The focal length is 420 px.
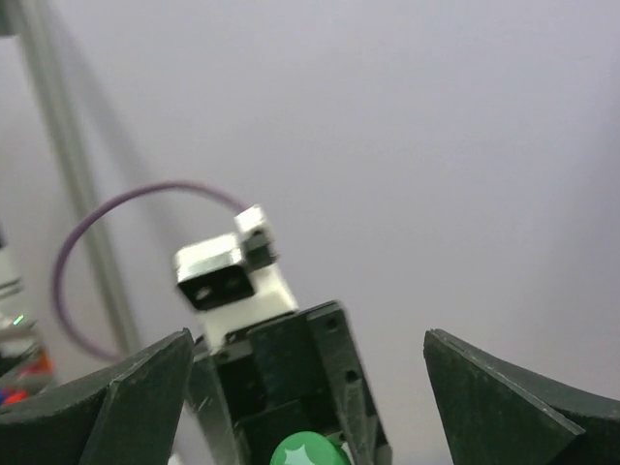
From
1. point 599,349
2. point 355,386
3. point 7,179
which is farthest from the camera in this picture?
point 7,179

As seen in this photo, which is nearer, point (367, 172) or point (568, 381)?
point (367, 172)

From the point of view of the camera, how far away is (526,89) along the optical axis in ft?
1.96

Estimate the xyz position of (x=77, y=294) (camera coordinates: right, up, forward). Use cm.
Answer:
(-48.3, -13.0, 87.3)

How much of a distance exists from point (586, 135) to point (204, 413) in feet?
2.10

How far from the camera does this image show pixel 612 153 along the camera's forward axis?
607 millimetres

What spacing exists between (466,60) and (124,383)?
634 millimetres

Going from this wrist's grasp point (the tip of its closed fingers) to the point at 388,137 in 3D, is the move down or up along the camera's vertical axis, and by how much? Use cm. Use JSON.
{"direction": "up", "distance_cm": 18.1}

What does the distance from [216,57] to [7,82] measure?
421 mm

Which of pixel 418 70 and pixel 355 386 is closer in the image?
pixel 355 386

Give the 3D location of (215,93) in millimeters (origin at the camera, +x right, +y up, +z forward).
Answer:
(-144, 211, 642)

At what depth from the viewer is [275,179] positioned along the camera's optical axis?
66.8 cm

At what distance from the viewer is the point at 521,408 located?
0.259 ft

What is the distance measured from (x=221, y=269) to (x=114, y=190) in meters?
0.54

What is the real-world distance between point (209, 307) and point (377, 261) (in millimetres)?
455

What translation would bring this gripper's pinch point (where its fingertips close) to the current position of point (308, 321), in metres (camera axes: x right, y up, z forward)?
(0.000, -0.015, 0.106)

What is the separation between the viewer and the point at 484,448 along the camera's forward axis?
0.311 ft

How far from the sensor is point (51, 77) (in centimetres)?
62.4

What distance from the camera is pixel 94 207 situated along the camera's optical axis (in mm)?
687

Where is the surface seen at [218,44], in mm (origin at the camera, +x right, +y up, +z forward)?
(-135, 278, 623)

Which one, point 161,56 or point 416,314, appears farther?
point 416,314

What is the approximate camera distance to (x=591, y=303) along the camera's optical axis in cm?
66.8

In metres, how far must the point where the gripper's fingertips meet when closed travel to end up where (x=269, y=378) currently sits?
0.13

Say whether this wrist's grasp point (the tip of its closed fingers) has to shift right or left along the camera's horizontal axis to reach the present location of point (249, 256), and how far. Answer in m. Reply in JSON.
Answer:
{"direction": "left", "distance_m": 0.036}

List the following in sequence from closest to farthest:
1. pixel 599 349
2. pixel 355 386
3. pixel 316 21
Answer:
1. pixel 355 386
2. pixel 316 21
3. pixel 599 349

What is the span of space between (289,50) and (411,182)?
10.51 inches

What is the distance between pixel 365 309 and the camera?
0.71 metres
